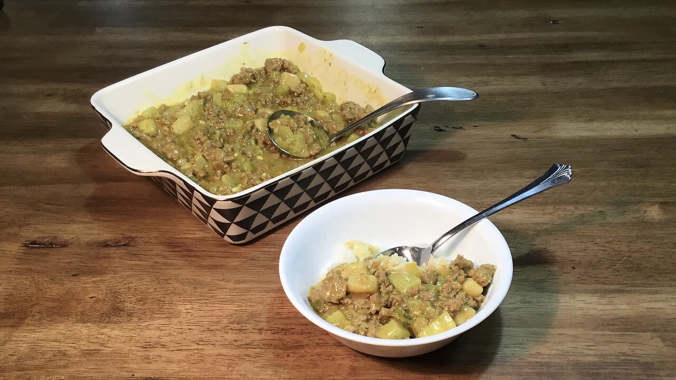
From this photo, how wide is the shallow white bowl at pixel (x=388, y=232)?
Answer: 16.2 cm
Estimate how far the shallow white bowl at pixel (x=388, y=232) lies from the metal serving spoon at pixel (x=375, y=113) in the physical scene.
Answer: 12.3 cm
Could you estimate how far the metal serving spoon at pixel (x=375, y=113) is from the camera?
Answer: 64.8 cm
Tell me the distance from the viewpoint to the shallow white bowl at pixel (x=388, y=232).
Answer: 57.0 cm
